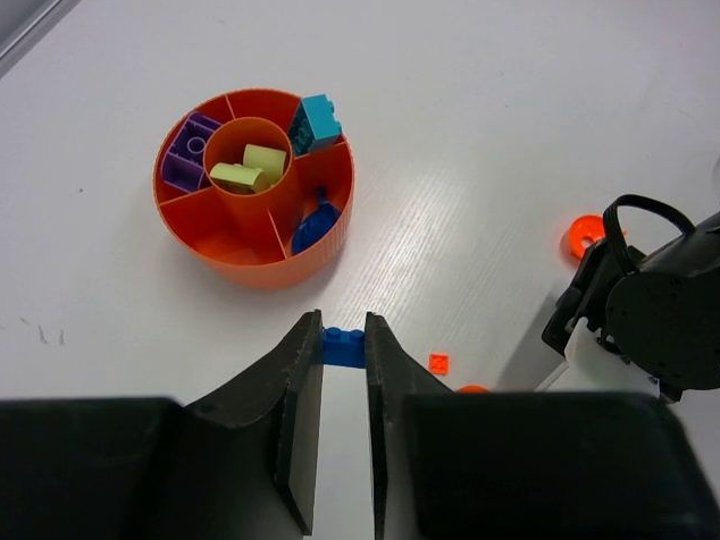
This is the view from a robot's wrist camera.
[request] The spot at pixel column 353, row 100 or the spot at pixel column 125, row 328, farther from camera?
[reply] the spot at pixel column 353, row 100
[request] The spot at pixel column 186, row 132 or the spot at pixel column 509, row 162, farther from camera?
[reply] the spot at pixel column 509, row 162
[request] is the spot at pixel column 408, row 137 further away than 18 cm from cam
Answer yes or no.
[reply] yes
[request] I'd like the distance from the camera to the spot at pixel column 200, row 38.
[reply] ~47.8 cm
